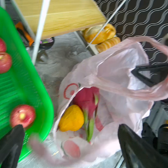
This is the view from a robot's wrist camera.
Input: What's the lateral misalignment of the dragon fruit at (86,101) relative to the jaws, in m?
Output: right by 0.047
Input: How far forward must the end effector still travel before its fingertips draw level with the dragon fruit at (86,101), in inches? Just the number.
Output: 7.1
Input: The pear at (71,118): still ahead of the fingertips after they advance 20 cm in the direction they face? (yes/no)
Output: no
